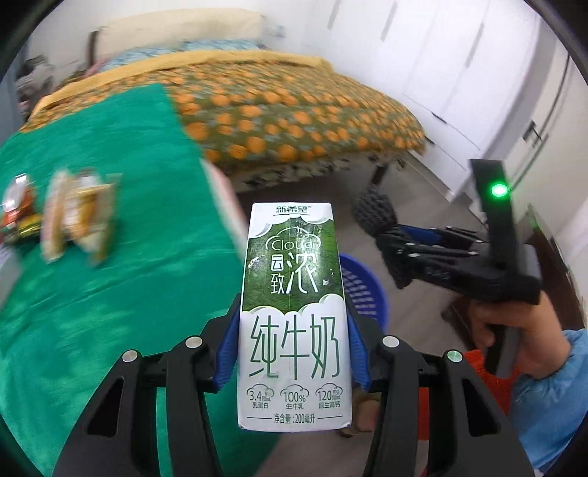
Which one is closer to the lens, the stiff carton or the tablecloth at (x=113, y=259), in this image? -> the stiff carton
Exceeds 3 cm in width: the stiff carton? (yes/no) -> yes
